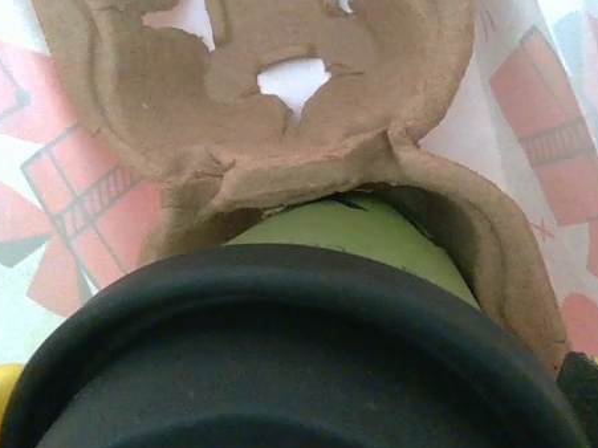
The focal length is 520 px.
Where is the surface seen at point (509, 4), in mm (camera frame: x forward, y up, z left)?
(172, 74, -71)

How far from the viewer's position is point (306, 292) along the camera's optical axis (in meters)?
0.07

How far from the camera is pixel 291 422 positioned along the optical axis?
0.173 feet

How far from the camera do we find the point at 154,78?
16.2 centimetres

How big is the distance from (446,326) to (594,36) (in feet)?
0.51

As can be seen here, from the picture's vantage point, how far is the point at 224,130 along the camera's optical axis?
0.17 m

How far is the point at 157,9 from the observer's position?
6.46 inches

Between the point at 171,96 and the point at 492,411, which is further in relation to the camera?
the point at 171,96

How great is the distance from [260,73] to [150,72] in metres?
0.04

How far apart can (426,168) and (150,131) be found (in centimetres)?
8.6

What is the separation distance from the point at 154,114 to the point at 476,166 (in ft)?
0.37

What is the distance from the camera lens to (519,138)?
7.20 inches

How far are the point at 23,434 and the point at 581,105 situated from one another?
0.610ft

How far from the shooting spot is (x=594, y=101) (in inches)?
7.00

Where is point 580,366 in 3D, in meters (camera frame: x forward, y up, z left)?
(0.089, -0.024, -0.047)

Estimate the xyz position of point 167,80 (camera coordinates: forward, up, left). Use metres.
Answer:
(0.164, 0.046, 0.042)

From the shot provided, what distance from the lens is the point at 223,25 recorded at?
0.17 meters

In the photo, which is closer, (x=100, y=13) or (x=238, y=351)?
(x=238, y=351)

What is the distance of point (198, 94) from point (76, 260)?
0.09m

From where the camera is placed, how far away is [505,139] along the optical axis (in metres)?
0.18

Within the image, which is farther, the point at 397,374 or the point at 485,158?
the point at 485,158
